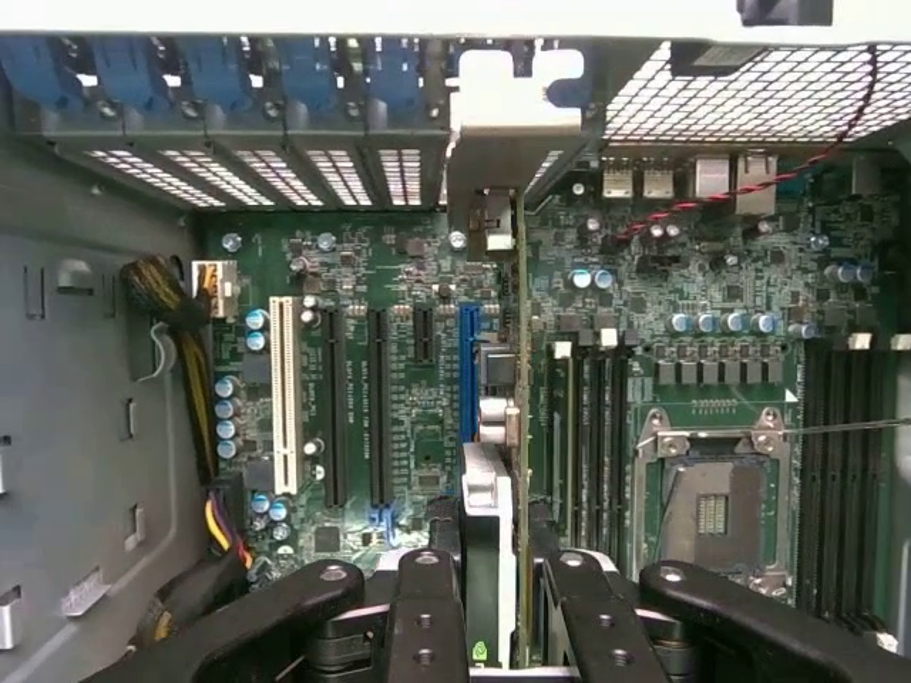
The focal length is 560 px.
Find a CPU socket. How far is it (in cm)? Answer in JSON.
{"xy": [712, 498], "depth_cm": 26.6}
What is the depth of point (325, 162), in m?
0.170
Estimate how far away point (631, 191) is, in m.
0.240
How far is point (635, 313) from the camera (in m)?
0.260
